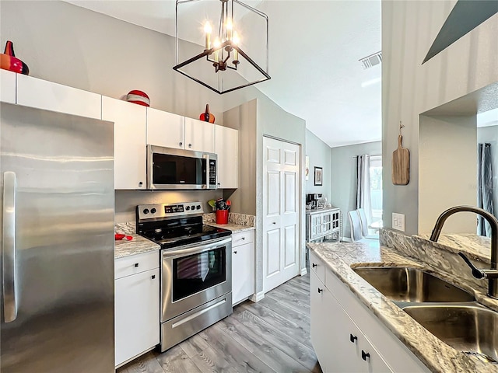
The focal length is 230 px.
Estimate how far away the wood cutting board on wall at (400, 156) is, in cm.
167.2
